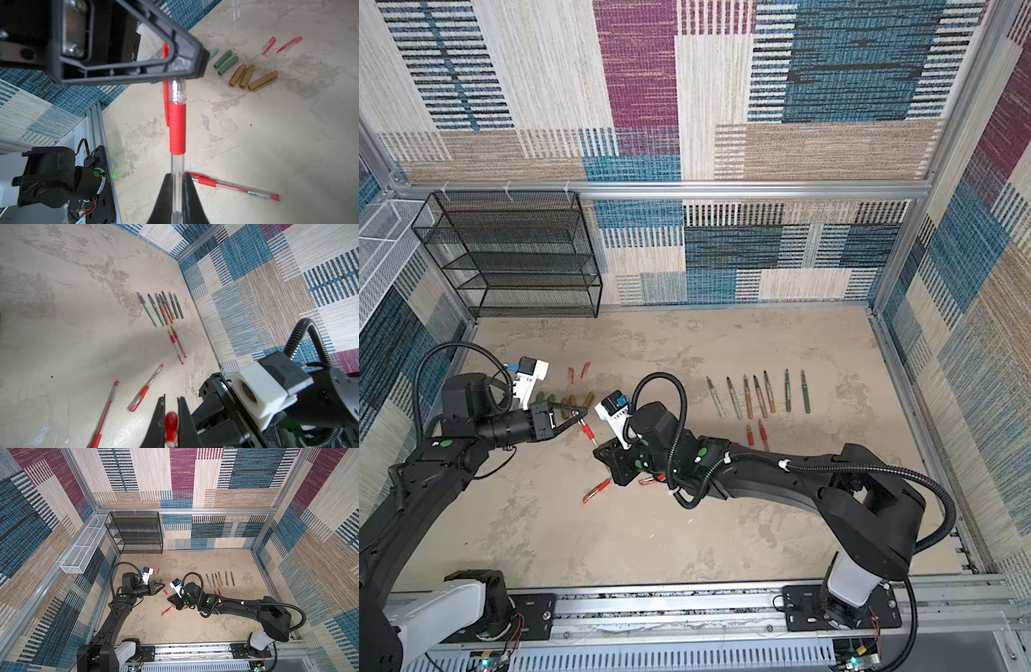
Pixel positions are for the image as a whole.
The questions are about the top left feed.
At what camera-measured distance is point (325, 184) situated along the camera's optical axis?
0.537 ft

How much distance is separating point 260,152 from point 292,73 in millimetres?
163

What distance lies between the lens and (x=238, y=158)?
0.721 feet

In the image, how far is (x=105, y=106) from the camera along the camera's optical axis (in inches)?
21.42

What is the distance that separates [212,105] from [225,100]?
30 millimetres

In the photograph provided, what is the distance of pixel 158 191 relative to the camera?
251mm

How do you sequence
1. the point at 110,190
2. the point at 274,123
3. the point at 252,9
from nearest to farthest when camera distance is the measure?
the point at 274,123 < the point at 110,190 < the point at 252,9

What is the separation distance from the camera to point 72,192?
241 mm

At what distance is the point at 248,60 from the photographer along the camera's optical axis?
1.000ft

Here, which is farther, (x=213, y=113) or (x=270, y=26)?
(x=270, y=26)

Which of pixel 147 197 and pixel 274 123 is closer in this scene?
pixel 274 123

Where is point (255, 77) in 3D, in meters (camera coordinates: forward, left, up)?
(0.277, -0.170, 0.068)

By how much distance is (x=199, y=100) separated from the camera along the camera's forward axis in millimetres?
312

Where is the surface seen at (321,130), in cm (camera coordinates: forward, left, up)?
(19.0, -21.7, -2.8)

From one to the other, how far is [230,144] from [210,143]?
36 mm

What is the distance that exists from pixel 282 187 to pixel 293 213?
0.028 m

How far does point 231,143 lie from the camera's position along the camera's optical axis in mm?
235
